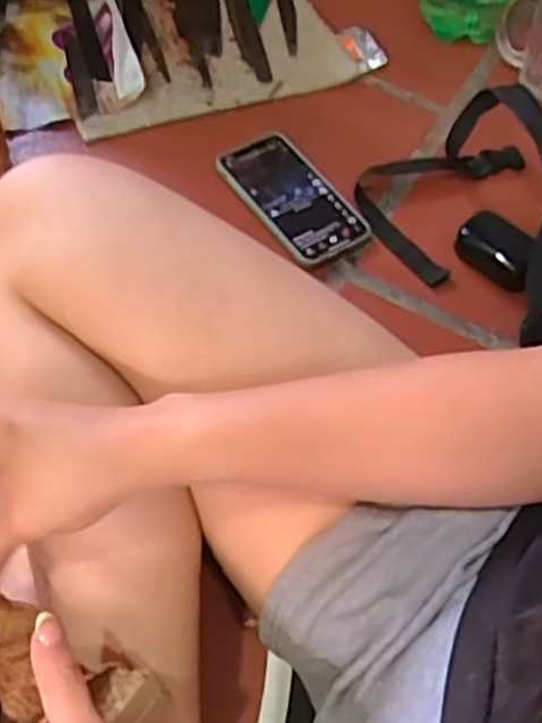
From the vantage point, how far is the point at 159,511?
41.0 cm

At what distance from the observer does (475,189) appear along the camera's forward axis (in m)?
0.78

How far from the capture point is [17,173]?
0.45 meters

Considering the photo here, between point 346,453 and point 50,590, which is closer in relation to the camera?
point 346,453

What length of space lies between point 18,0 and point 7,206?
55.3cm

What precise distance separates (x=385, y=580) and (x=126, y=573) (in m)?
0.14

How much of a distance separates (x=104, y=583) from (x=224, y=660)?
0.426 feet

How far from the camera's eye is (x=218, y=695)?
1.574 feet

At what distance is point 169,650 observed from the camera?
1.357 ft

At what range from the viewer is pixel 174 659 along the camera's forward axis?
16.31 inches

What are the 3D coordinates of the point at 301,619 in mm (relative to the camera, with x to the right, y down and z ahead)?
(17, 144, 410)

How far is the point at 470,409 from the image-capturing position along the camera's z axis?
0.36 m

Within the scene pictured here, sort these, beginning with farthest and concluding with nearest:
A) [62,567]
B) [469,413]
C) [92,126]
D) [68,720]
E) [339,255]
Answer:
[92,126], [339,255], [62,567], [469,413], [68,720]

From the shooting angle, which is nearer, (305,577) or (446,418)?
(446,418)

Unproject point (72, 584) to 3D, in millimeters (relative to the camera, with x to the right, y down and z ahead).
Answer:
(-110, 124, 408)

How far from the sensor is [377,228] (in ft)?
2.33

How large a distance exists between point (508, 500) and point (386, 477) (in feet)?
0.22

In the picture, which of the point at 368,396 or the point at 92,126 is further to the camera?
the point at 92,126

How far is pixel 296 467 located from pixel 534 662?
0.479 feet

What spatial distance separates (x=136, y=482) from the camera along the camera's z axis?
1.189 ft

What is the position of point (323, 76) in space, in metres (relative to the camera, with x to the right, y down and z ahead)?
(0.058, -0.310, 0.833)

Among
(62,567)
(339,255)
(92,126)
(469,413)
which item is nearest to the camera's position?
(469,413)

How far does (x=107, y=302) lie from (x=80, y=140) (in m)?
0.42
